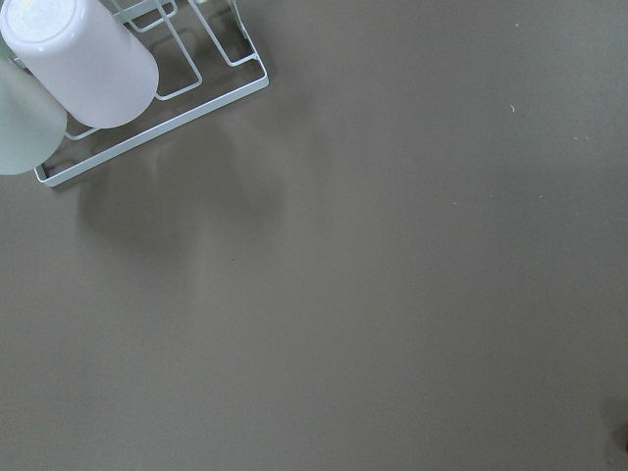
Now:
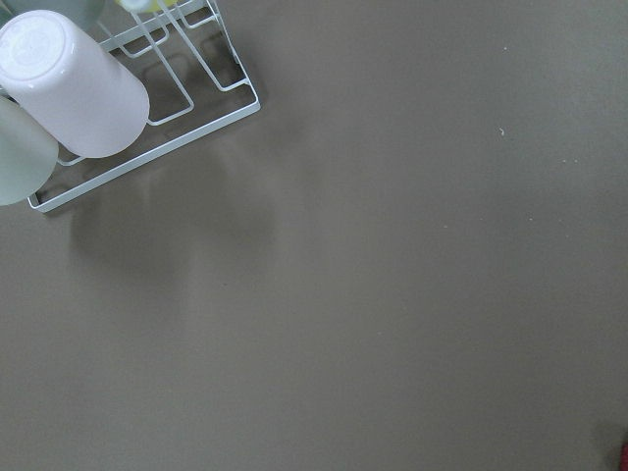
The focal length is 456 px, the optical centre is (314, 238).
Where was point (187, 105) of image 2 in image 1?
[196, 80]
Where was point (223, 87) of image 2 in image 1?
[231, 62]
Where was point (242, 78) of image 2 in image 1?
[251, 53]
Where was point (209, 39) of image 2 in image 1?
[217, 15]
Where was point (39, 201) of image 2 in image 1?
[47, 175]
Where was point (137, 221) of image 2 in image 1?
[145, 196]
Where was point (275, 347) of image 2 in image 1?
[282, 322]
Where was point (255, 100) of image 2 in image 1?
[264, 75]
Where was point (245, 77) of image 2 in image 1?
[254, 51]
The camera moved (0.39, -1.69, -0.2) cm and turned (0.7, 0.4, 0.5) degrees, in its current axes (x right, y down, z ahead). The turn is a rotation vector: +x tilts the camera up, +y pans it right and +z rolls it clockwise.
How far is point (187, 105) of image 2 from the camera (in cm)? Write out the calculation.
Same point in image 1: (196, 80)
Lens distortion: small
With the camera's turn undone = (196, 80) rotated by (-0.7, -0.4, -0.5) degrees = (192, 87)
Shift in y = 87 - 105 = -18 px
Pixels from centre = 87 - 238 = -151 px
Depth = (focal length * move down - pixels from centre * move ahead) / shift = (456 * (-1.69) - (-151) * (-0.2)) / (-18) = (-770.64 - 30.2) / (-18) = -800.84 / (-18) = 44.5 cm
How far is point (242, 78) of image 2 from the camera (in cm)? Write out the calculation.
Same point in image 1: (251, 53)
Lens distortion: small
With the camera's turn undone = (251, 53) rotated by (-0.7, -0.4, -0.5) degrees = (246, 60)
Shift in y = 60 - 78 = -18 px
Pixels from centre = 60 - 238 = -178 px
Depth = (focal length * move down - pixels from centre * move ahead) / shift = (456 * (-1.69) - (-178) * (-0.2)) / (-18) = (-770.64 - 35.6) / (-18) = -806.24 / (-18) = 44.8 cm
